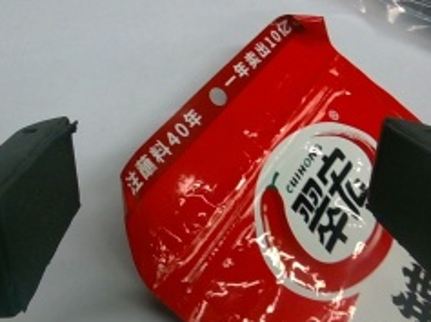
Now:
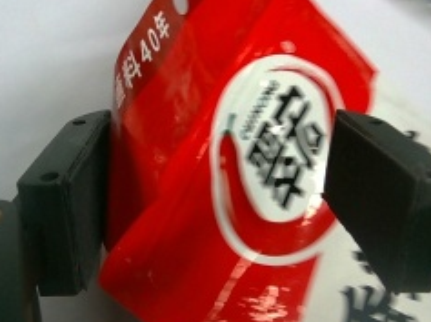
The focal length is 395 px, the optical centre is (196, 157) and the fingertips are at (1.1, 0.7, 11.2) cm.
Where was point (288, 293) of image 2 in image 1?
out of view
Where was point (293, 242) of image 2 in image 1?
[336, 282]
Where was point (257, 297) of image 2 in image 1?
out of view
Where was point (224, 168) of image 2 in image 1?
[266, 214]
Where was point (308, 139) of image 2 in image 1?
[353, 191]
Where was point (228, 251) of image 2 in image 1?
[272, 281]
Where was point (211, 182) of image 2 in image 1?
[254, 223]
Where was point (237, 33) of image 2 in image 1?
[279, 110]
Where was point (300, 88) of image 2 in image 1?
[345, 150]
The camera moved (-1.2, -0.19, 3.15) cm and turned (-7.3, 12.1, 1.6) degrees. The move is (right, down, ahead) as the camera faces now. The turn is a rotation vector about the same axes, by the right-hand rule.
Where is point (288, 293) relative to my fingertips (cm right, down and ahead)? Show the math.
Match in image 1: out of view, so can't triangulate
Depth: about 12.3 cm
Right of the camera = (x - centre x) * depth / focal length = (288 - 196) * 12.3 / 395 = 2.9 cm
Down from the camera = (y - centre y) * depth / focal length = (293 - 157) * 12.3 / 395 = 4.2 cm
From the fingertips = (right, down, depth) - fingertips = (2.9, 4.2, 12.3) - (1.1, 0.7, 11.2) = (1.8, 3.5, 1.1) cm
Between the fingers? no
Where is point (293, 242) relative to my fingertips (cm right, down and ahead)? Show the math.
Match in image 1: (336, 282)
Lens distortion: small
Without the rotation = (336, 282) rotated by (7.3, -12.1, -1.6) degrees = (247, 221)
Parallax in x = 247 - 293 = -46 px
Pixels from centre = 247 - 196 = 51 px
Depth = (focal length * move right - pixels from centre * move ahead) / parallax = (395 * (-1.2) - 51 * 3.15) / (-46) = (-474 - 160.65) / (-46) = -634.65 / (-46) = 13.8 cm
Right of the camera = (x - centre x) * depth / focal length = (293 - 196) * 13.8 / 395 = 3.4 cm
Down from the camera = (y - centre y) * depth / focal length = (242 - 157) * 13.8 / 395 = 3.0 cm
From the fingertips = (right, down, depth) - fingertips = (3.4, 3.0, 13.8) - (1.1, 0.7, 11.2) = (2.3, 2.3, 2.6) cm
Between the fingers? no
